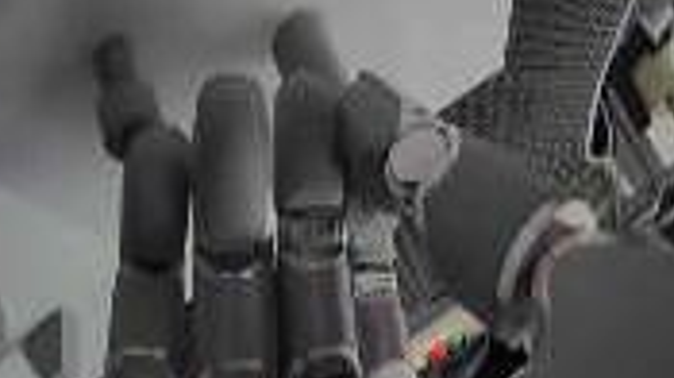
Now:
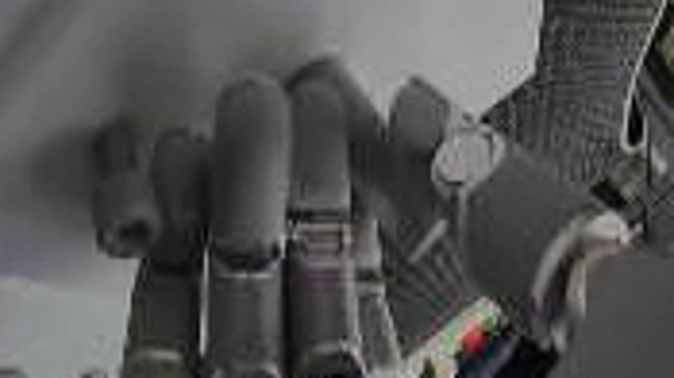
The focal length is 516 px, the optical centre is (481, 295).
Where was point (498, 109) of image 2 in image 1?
[459, 105]
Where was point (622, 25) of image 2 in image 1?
[587, 26]
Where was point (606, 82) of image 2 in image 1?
[571, 86]
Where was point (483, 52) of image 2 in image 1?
[452, 42]
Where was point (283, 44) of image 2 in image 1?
out of view
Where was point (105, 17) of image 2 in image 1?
out of view
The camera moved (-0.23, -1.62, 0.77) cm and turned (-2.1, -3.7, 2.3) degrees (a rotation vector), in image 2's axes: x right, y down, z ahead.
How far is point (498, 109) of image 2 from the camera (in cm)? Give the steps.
Match in image 1: (459, 105)
Lens distortion: too large to triangulate
Depth ≈ 23.1 cm
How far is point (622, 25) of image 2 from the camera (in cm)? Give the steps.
Match in image 1: (587, 26)
Lens distortion: too large to triangulate
Depth ≈ 25.3 cm
